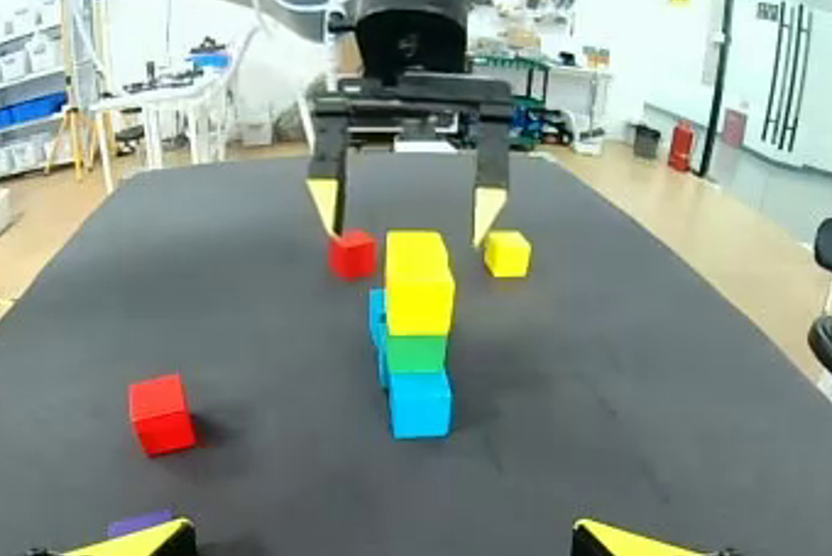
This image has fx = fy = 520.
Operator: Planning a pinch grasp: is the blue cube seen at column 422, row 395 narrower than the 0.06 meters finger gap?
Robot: yes
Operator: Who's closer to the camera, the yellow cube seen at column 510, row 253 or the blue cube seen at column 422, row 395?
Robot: the blue cube
